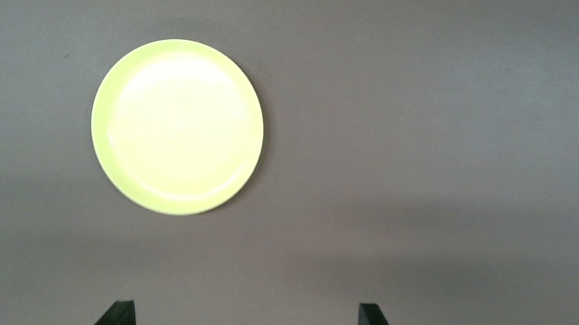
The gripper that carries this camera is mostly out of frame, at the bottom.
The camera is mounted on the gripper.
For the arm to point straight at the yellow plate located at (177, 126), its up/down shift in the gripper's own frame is 8.4 centimetres up.
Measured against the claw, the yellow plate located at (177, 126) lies left.
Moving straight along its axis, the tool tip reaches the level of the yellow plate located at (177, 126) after 26.0 centimetres.
